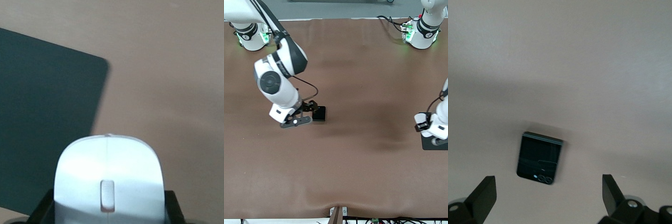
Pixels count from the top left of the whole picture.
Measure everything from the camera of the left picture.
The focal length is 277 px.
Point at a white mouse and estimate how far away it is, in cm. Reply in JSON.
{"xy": [110, 191], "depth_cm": 14.3}
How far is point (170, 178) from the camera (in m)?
0.32
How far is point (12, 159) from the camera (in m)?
0.32
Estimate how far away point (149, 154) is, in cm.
14.4
